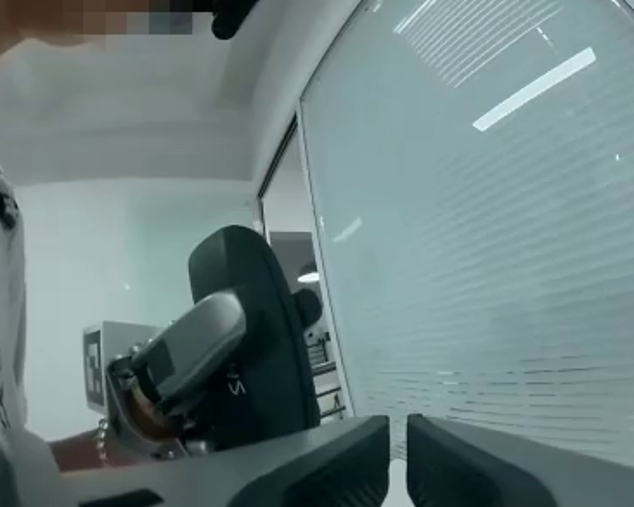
Please compare point (352, 97) and point (401, 417) and say which is nearer to the camera.
Point (401, 417)
Check: point (608, 317) nearer than 150 millimeters to camera? (yes/no)
No
For the log: distance between point (463, 163) and point (484, 51)?
About 267 millimeters
From where this photo was taken, how far away is point (617, 343)?
About 210 millimeters
Between point (484, 51) and point (544, 327), which is at greater depth?
Point (484, 51)
Tell me how far into the scene point (463, 163) sits, measured from the camera.
About 494 millimeters
